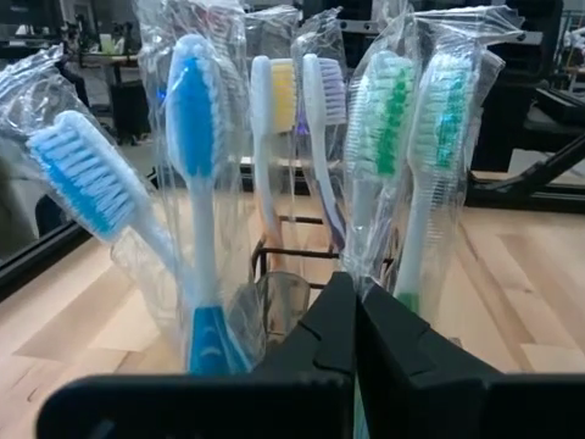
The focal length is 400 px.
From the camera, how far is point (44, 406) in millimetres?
37

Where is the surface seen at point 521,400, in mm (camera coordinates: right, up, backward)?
(21, -16, -34)

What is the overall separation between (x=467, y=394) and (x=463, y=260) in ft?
1.204

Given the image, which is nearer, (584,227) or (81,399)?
(81,399)

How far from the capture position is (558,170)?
50.0 centimetres

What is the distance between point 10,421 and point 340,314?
22.6 cm

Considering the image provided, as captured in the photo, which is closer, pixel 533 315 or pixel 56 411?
pixel 56 411

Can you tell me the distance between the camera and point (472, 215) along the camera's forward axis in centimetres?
48.6

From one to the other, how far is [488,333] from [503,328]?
0.016m

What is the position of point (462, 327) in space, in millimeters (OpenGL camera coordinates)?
(126, -80, -284)

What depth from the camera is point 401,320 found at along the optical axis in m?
0.076

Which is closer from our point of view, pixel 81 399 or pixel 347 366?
pixel 81 399

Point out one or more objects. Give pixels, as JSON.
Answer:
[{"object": "caddy", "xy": [287, 293]}]

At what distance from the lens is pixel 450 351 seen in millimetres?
63

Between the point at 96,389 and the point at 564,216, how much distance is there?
58.5 centimetres

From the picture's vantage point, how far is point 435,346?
0.065 metres

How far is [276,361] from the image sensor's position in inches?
2.44

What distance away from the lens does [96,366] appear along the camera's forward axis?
10.01 inches
